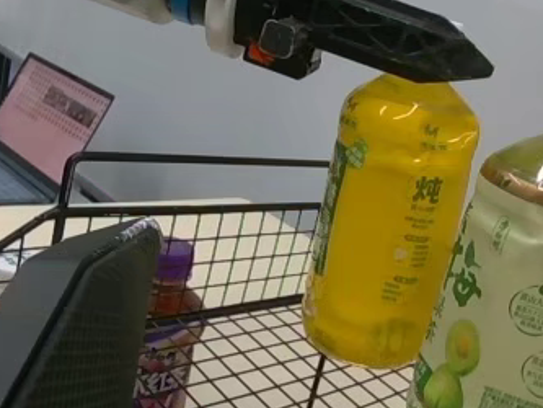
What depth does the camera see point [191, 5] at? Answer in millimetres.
Approx. 270 mm

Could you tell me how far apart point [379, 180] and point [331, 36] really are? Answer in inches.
Approx. 2.3 in

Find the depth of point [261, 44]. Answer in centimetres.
Approx. 25.8 cm

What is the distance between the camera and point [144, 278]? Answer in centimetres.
Approx. 9.7 cm

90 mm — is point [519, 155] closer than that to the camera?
No

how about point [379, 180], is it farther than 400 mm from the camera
No

